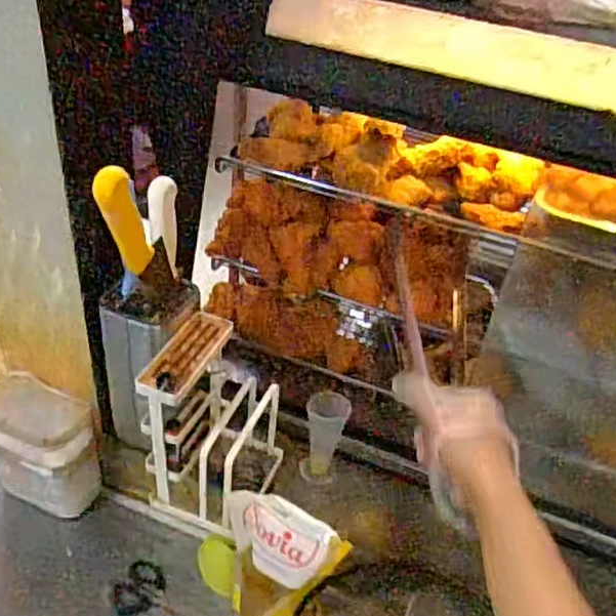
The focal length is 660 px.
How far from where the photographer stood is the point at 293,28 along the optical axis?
76.7cm

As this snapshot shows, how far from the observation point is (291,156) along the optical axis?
2.968ft

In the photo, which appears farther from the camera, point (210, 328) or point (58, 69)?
point (210, 328)

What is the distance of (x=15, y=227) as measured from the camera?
0.747m

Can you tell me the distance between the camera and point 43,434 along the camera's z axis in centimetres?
83.3

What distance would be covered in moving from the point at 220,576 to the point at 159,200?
477 mm

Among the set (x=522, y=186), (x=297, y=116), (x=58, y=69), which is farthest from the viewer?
(x=297, y=116)

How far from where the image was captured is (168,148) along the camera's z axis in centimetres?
81.3

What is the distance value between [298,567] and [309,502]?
219 mm

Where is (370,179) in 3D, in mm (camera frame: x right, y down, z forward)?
(80, -163, 843)

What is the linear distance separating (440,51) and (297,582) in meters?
0.594

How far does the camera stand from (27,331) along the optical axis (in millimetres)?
853

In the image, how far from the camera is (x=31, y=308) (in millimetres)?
819

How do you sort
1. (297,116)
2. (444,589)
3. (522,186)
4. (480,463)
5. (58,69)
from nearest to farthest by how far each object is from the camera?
1. (480,463)
2. (58,69)
3. (444,589)
4. (522,186)
5. (297,116)

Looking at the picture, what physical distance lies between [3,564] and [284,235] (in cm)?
58.0

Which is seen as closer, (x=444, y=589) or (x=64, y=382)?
(x=444, y=589)

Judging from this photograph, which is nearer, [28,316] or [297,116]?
[28,316]

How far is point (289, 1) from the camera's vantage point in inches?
29.95

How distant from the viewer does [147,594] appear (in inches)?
32.22

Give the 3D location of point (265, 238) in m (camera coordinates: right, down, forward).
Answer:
(-0.061, -0.101, 0.958)

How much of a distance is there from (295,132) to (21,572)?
68.1 cm

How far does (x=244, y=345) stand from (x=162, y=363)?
0.977 feet

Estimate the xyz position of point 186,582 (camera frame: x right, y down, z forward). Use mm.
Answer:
(-158, 355, 831)
